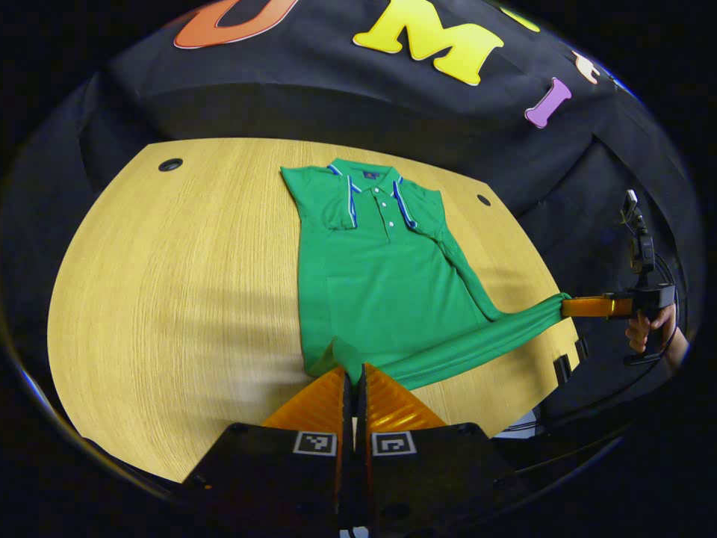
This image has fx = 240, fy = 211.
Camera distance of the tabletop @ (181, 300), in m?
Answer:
0.206 m.
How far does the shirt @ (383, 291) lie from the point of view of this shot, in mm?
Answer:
300 mm.
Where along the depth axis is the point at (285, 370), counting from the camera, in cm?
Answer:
20.6 cm.
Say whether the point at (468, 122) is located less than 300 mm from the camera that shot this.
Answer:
No.
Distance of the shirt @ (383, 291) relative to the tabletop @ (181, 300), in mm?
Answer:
243 mm.
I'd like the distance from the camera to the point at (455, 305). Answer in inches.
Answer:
12.7 in.
